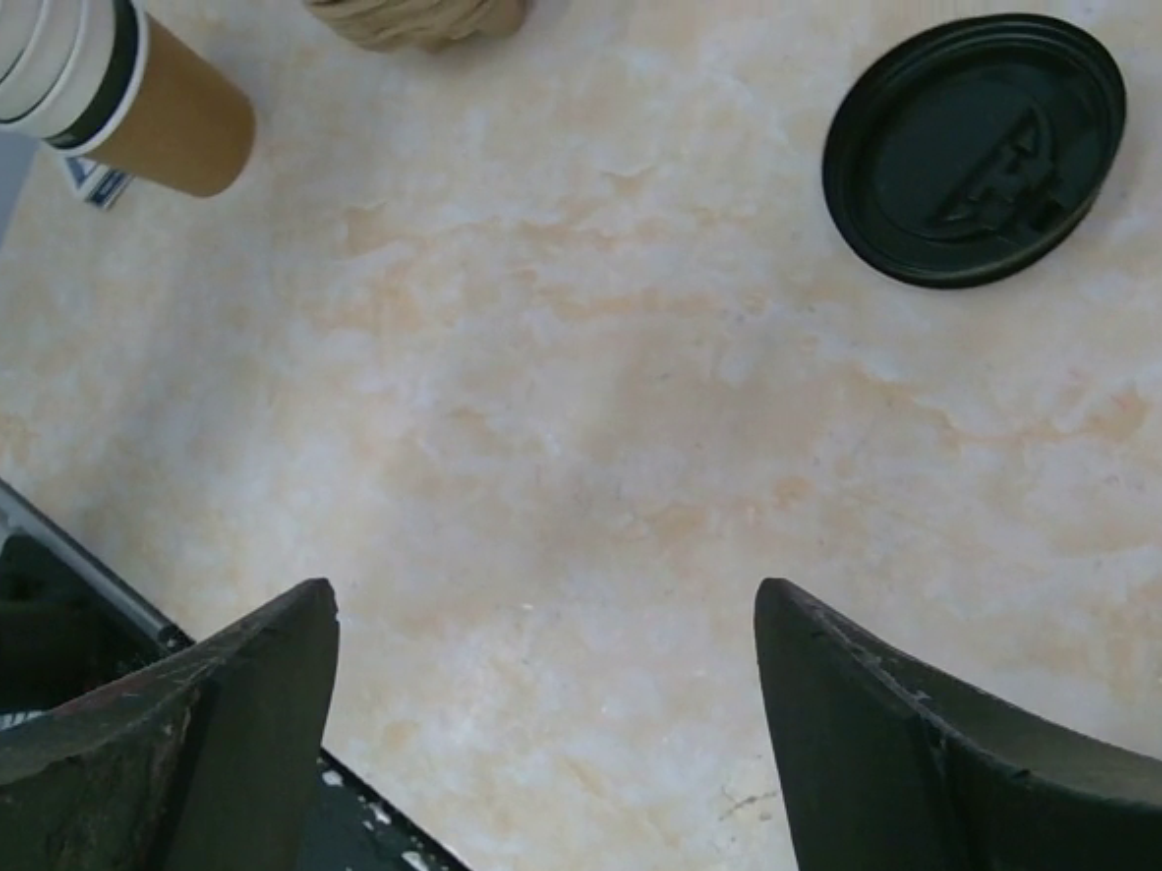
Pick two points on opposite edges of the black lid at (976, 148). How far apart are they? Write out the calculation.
Physical span ≈ 9.2 cm
Opposite edges: (854, 87), (1090, 205)
Span in the image = √((1090 - 854)² + (205 - 87)²) = 264 px
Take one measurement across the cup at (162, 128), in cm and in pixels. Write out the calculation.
Physical span ≈ 7.2 cm
Opposite edges: (134, 174), (204, 62)
Span in the image = √((204 - 134)² + (174 - 62)²) = 132 px
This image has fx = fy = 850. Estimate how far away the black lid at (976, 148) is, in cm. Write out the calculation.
Distance from the camera = focal length · physical span / span in the image = 850 · 9.2 / 264 = 29.6 cm
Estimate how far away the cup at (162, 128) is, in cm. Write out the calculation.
Distance from the camera = focal length · physical span / span in the image = 850 · 7.2 / 132 = 46.4 cm
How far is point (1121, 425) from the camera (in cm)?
28.3
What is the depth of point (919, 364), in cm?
31.4
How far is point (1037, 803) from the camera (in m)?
0.063
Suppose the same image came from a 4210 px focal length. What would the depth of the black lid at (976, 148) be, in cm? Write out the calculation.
Distance from the camera = focal length · physical span / span in the image = 4210 · 9.2 / 264 = 146.7 cm
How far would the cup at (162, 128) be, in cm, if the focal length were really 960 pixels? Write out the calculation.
Distance from the camera = focal length · physical span / span in the image = 960 · 7.2 / 132 = 52.4 cm
